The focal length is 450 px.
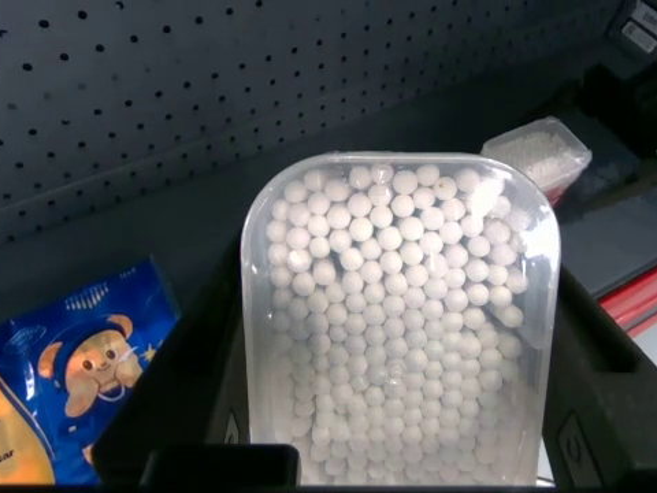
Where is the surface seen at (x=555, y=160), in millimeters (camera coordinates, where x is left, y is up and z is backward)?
(-185, 70, -355)

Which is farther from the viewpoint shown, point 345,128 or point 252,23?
point 345,128

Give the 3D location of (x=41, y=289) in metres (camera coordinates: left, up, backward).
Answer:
(0.252, -0.038, -0.400)

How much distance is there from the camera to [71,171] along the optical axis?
403 mm

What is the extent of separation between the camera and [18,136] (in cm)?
35.9

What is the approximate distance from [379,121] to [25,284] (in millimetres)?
380

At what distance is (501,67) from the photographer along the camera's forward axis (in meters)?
0.54

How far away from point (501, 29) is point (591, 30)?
16.7 cm

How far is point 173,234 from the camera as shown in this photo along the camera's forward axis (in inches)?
16.63

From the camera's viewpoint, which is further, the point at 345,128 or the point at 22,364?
the point at 345,128

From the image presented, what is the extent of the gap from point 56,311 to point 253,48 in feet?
0.85

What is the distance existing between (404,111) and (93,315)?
370 millimetres

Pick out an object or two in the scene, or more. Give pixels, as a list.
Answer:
- swab box (401, 315)

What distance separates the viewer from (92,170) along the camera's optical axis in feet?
1.34

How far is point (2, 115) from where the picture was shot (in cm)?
34.2

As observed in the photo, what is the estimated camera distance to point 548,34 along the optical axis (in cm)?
52.8

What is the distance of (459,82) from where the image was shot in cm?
52.6
